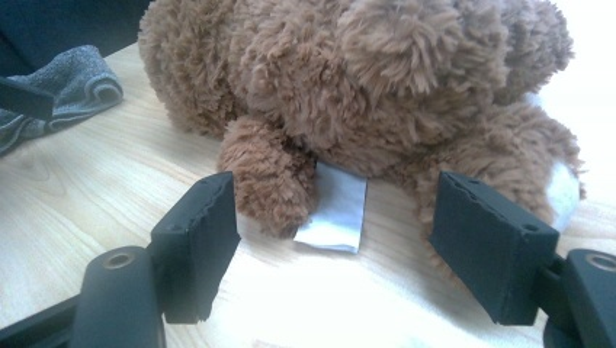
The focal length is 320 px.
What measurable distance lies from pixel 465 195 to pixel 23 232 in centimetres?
29.2

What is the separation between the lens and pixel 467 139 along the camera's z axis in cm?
15.2

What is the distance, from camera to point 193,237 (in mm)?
69

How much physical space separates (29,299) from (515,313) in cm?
24.4

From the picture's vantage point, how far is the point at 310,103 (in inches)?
6.74

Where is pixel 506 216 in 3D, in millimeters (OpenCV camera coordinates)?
(45, 10, 71)

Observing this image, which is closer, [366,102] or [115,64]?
[366,102]

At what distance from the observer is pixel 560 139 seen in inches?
5.66

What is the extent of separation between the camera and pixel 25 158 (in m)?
0.31

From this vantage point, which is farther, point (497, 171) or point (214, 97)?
point (214, 97)

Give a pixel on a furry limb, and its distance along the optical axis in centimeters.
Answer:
(265, 186), 17.3 centimeters

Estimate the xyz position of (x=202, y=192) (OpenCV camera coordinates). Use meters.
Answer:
(-0.028, 0.005, 0.085)

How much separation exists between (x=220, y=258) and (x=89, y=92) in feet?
1.18

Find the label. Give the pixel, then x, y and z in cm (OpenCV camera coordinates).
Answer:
(334, 208), at (1.6, 2.0, 18.7)

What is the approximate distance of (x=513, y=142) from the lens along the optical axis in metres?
0.14

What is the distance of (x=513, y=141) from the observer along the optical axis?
0.14 metres

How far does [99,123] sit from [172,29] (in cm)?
18.0

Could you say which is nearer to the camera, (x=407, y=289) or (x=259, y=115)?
(x=407, y=289)

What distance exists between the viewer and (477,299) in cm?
7.9
